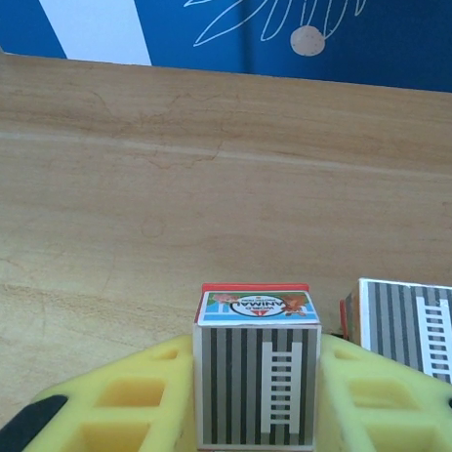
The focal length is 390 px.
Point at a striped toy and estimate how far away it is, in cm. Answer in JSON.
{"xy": [257, 335], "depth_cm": 7.5}
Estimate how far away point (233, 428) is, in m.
0.077
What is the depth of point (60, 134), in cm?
17.4
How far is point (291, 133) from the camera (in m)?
0.173
